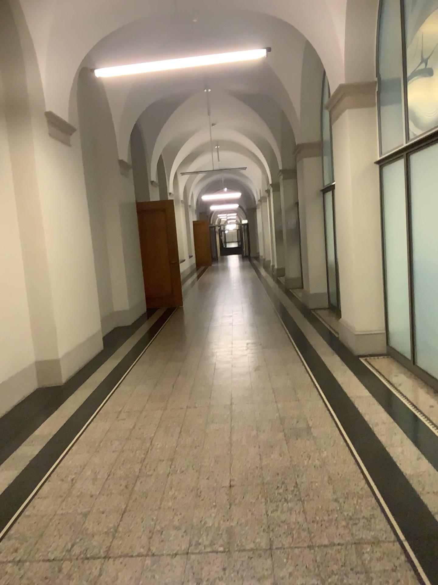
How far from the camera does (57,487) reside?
3.08m

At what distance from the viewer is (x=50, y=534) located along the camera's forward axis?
257cm

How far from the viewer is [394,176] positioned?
191 inches

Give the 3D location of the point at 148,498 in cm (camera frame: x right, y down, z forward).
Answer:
(-42, 122, 287)

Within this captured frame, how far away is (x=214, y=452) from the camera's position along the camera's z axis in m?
3.43

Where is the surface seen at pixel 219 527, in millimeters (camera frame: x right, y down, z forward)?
(-5, 1230, 2531)

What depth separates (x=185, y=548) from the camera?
2.39 meters

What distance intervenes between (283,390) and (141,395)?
1.37 metres

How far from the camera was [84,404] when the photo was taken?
464 centimetres

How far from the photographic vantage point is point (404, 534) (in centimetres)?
237

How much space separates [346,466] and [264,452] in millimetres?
574

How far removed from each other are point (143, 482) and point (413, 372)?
303 cm

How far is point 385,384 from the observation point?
459 cm

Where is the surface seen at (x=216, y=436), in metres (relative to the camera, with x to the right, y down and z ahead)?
(-0.02, 1.11, 3.70)

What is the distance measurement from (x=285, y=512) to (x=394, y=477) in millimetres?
739

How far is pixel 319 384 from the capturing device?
475cm
